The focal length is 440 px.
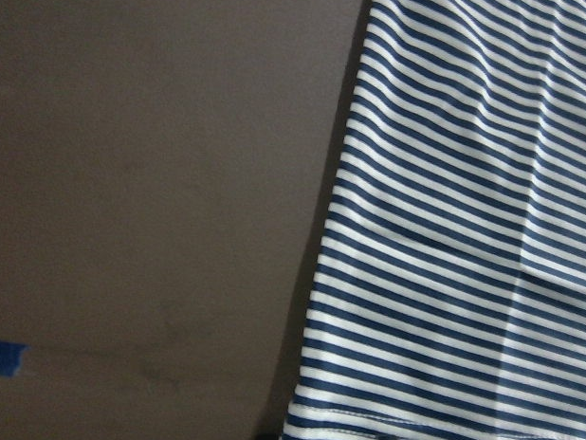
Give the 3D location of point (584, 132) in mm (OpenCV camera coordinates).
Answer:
(137, -41, 206)

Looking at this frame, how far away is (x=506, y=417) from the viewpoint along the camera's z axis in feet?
0.602

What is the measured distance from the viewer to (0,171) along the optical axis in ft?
0.464

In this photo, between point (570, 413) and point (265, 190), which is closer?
point (265, 190)

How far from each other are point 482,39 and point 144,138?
0.149 meters

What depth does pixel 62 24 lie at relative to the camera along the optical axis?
148mm

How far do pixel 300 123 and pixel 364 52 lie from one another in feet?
0.132

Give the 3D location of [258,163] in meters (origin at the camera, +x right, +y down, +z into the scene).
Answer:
(-0.013, -0.021, 0.163)

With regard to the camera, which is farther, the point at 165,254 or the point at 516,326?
the point at 516,326

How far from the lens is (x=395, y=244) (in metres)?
0.176

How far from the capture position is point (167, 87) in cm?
15.6

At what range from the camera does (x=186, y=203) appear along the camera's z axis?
156mm

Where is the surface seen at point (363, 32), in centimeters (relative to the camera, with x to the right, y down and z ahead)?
(2.8, -7.5, 17.7)

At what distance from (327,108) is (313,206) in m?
0.039

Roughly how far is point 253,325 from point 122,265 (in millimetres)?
50

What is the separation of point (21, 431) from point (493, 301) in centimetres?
18.1

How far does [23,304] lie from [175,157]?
6.8cm

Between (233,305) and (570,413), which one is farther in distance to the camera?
(570,413)

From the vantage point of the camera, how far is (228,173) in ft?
0.526

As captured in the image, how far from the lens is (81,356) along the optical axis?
0.145 meters

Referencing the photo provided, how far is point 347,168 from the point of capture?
17.0 centimetres
